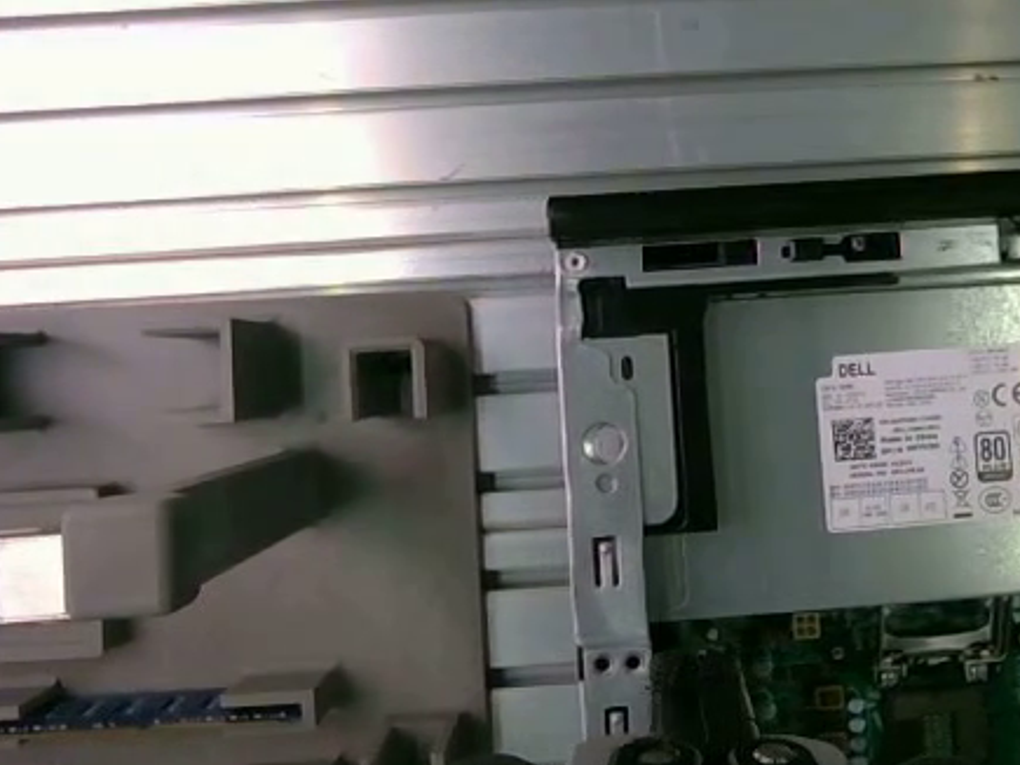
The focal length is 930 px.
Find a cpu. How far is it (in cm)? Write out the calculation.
Pixel: (31, 583)
Opposite edges: (24, 533), (30, 622)
Size in pixels = √((30 - 24)² + (622 - 533)²) = 89 px
Actual size ≈ 3.5 cm
Distance from the camera = focal length × actual size / size in pixels = 930 × 3.5 / 89 = 36.6 cm
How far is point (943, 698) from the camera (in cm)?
36.2
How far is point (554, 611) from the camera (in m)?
0.379
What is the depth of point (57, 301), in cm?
38.0
